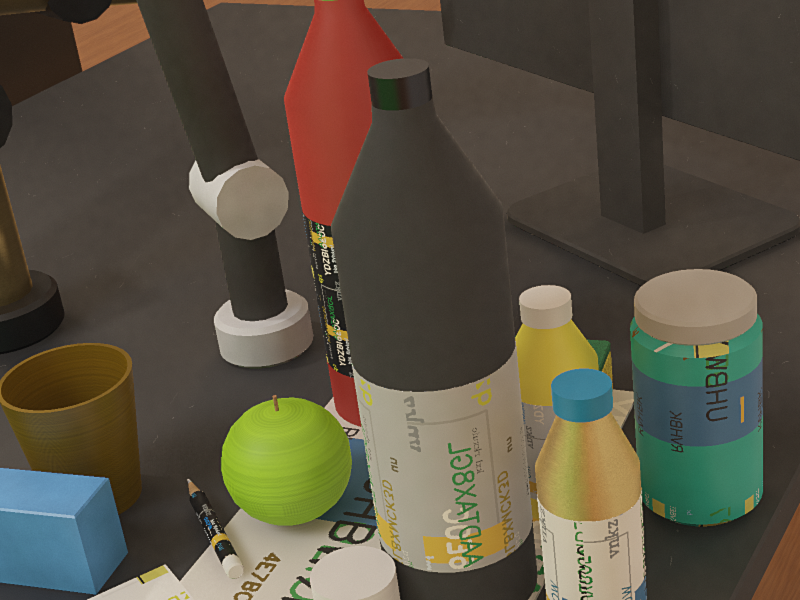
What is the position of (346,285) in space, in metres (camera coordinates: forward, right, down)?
(0.706, -0.027, -0.007)

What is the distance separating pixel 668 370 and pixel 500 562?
143mm

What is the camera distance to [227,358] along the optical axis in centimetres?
108.1

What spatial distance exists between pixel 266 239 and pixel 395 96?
395mm

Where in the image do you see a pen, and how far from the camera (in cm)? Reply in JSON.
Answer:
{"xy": [215, 532], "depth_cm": 86.9}

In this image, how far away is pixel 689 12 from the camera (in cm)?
107.9

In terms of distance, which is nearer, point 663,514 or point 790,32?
point 663,514

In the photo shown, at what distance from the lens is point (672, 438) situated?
0.809m

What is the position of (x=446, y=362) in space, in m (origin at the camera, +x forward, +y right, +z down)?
(0.701, 0.023, 0.031)

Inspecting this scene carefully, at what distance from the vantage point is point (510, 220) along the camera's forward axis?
1250 millimetres

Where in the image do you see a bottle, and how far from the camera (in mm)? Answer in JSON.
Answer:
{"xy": [589, 496], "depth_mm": 692}

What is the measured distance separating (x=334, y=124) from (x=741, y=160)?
0.578 meters

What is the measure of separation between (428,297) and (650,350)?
170 mm

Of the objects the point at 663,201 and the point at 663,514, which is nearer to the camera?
the point at 663,514

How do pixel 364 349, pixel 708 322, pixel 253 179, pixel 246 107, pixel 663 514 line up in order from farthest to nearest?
pixel 246 107 → pixel 253 179 → pixel 663 514 → pixel 708 322 → pixel 364 349

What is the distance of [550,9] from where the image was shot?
4.029 feet

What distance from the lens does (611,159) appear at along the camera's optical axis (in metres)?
1.183

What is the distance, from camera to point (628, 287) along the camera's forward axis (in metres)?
1.120

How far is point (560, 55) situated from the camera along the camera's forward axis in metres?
1.239
